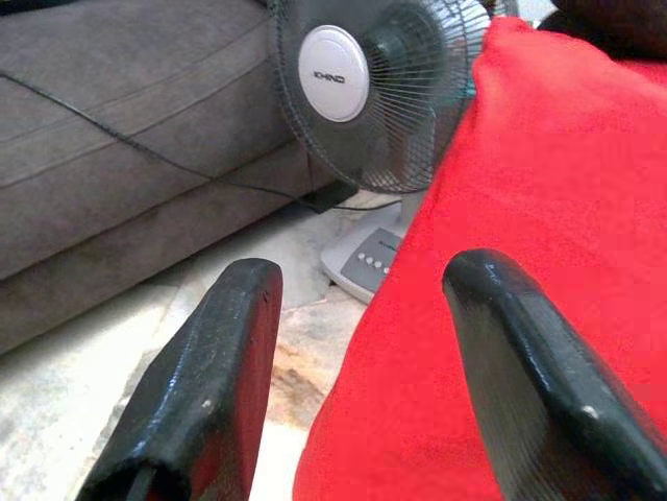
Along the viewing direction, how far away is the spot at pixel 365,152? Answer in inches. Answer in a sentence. The z-distance from the camera to the spot at pixel 365,152 is 19.6 inches.
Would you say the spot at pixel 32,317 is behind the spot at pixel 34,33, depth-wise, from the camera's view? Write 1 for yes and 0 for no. 1
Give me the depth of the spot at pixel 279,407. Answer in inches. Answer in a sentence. The depth at the spot at pixel 279,407 is 23.7 inches.
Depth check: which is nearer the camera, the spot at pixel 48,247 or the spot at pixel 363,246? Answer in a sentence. Of the spot at pixel 48,247 and the spot at pixel 363,246, nearest the camera position is the spot at pixel 48,247.
